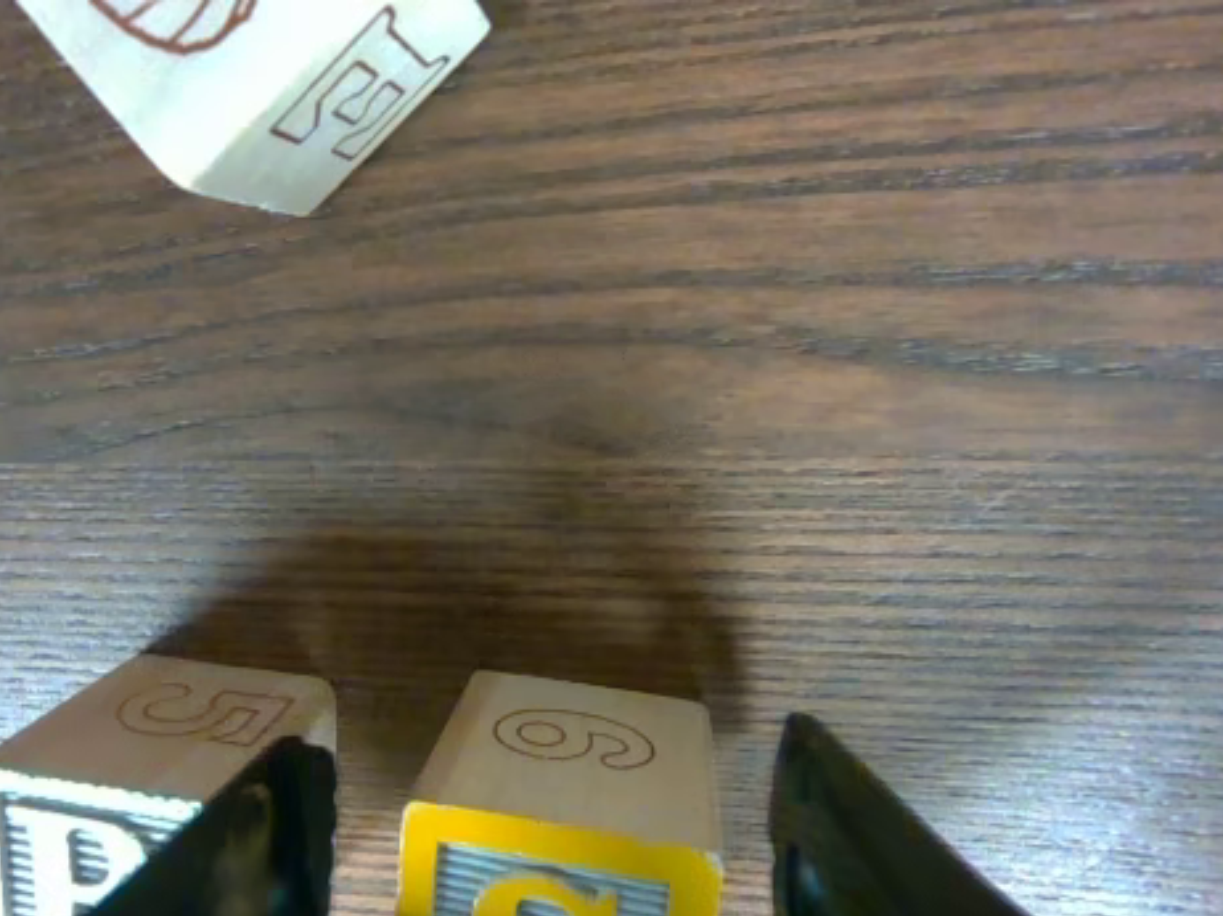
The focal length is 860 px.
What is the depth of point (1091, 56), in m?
0.09
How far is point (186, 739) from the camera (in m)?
0.10
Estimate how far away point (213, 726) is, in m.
0.10
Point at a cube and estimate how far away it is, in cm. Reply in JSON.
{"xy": [559, 859], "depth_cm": 8.0}
